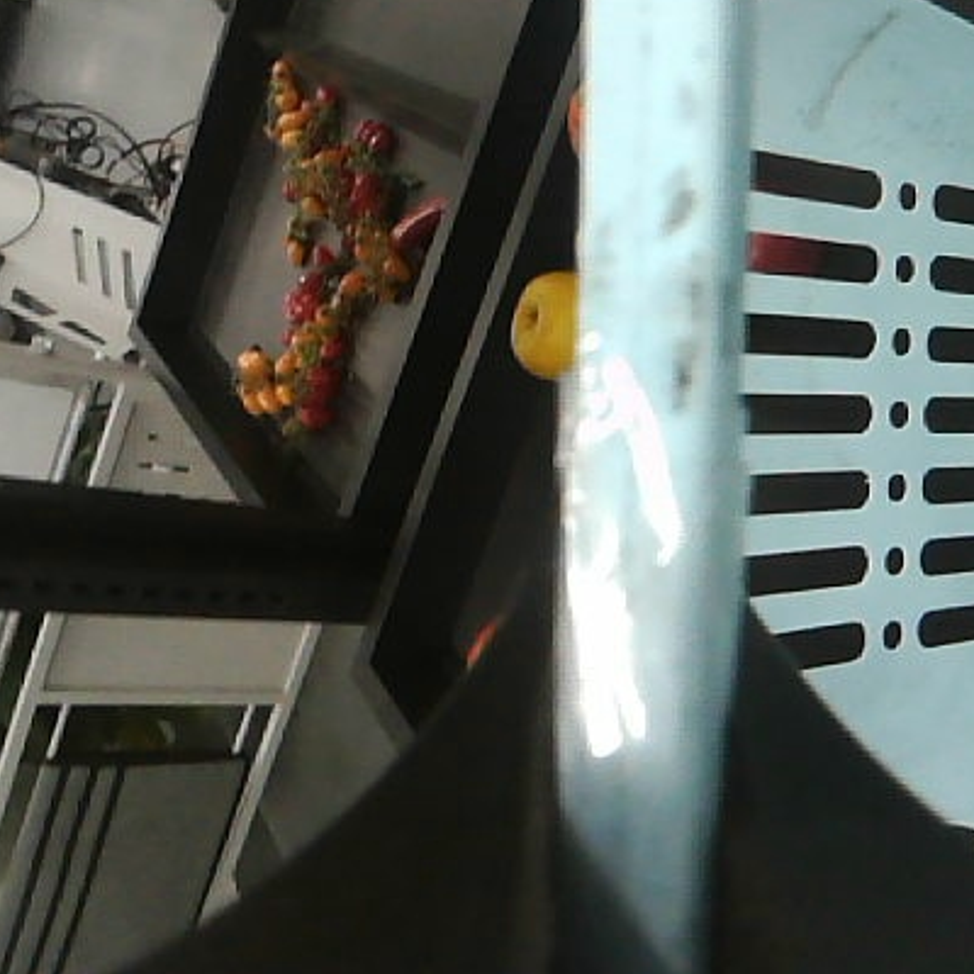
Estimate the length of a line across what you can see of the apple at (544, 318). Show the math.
True span ≈ 7.8 cm
Endpoints: (544, 273), (544, 378)
Span in pixels = 378 - 273 = 105 px
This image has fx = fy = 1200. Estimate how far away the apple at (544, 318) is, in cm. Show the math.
Depth = focal length · true span / span in pixels = 1200 · 7.8 / 105 = 89.1 cm
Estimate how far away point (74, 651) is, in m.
1.592
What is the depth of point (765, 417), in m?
0.278
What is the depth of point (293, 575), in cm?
95.8
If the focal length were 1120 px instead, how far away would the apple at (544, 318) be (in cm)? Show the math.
Depth = focal length · true span / span in pixels = 1120 · 7.8 / 105 = 83.2 cm
